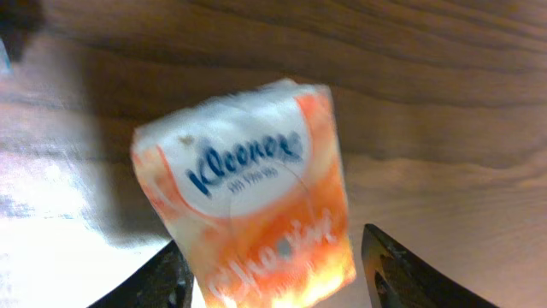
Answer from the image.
Input: How far do I shift left or right to line up with the orange Kleenex pack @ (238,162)? Answer in a sentence.
Output: For the fingers to line up with the orange Kleenex pack, the hand should shift 8 mm left.
Input: What distance is the orange Kleenex pack from the camera at? Answer in a sentence.
Output: The distance between the lens and the orange Kleenex pack is 69 mm.
